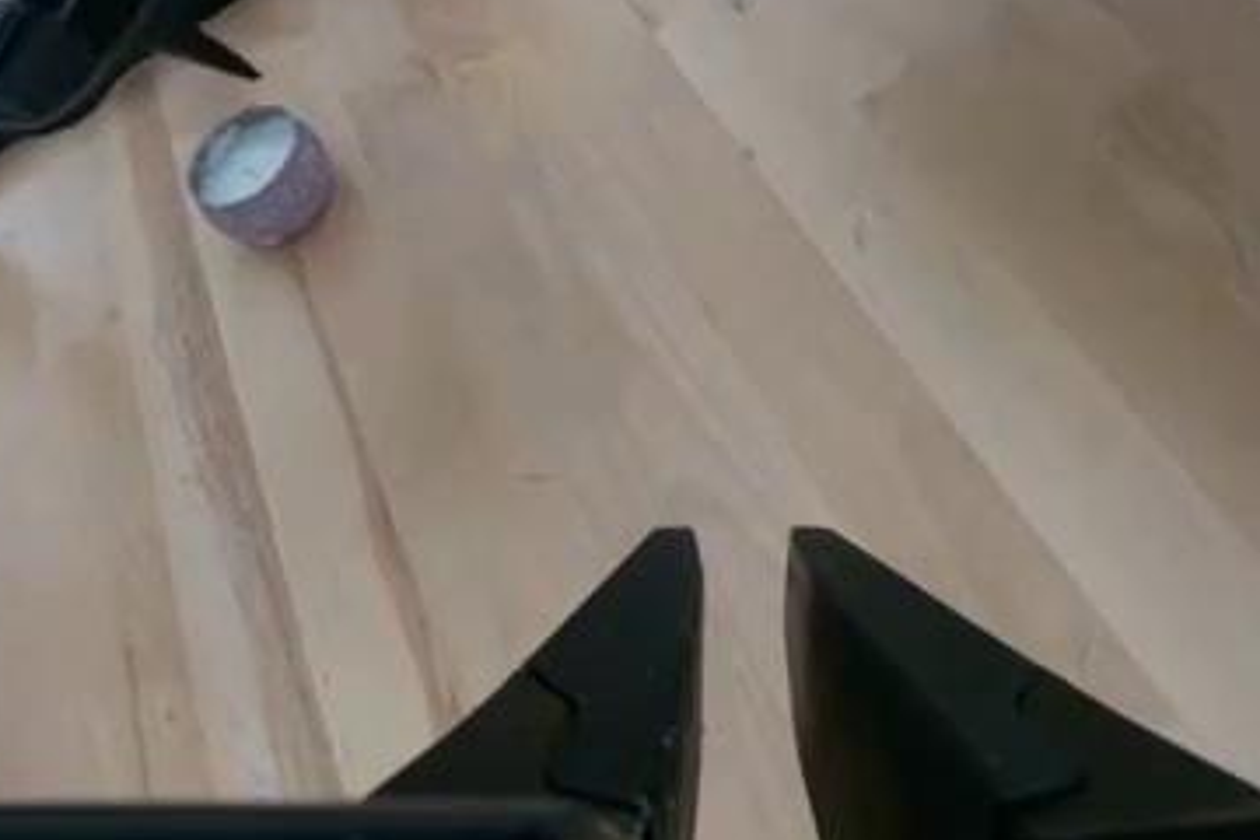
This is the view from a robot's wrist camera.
What width must the gripper clear to close on the small speckled bowl at (x=264, y=180) (mm)?
=> 59 mm
